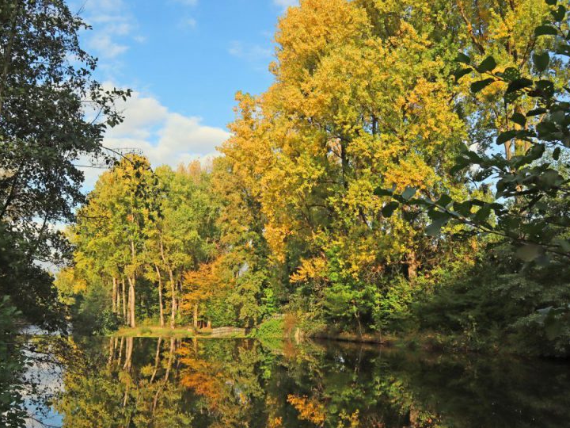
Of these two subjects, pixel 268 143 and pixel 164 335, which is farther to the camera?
pixel 164 335

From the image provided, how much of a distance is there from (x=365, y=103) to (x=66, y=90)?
12.7 m

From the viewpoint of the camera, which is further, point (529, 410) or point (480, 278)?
point (480, 278)

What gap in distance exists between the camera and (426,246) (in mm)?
20930

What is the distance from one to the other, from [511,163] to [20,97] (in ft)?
27.4

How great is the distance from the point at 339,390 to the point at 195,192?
33.3 m

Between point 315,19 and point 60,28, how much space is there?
51.6 feet

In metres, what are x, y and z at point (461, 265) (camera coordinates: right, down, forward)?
(6.59, 1.95, 19.43)

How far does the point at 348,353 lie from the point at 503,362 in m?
5.72

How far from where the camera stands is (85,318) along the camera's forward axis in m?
10.2

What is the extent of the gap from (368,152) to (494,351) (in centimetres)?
793

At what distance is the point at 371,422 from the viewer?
8775 mm

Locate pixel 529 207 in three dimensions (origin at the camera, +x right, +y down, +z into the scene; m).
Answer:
(0.78, -0.02, 1.68)

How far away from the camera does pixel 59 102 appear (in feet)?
25.7

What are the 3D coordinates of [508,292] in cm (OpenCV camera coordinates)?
(701, 249, 1649)

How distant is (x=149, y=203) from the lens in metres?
8.29

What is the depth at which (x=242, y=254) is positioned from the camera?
35093 mm

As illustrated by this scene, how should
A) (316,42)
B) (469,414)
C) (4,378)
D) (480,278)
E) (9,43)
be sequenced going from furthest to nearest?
1. (316,42)
2. (480,278)
3. (469,414)
4. (9,43)
5. (4,378)

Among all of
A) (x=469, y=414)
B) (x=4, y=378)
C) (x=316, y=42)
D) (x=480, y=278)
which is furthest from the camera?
(x=316, y=42)

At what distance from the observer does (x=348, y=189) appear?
18.3 meters

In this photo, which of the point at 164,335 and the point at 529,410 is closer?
the point at 529,410

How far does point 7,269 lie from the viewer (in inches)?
345

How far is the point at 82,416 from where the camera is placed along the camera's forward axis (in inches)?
351
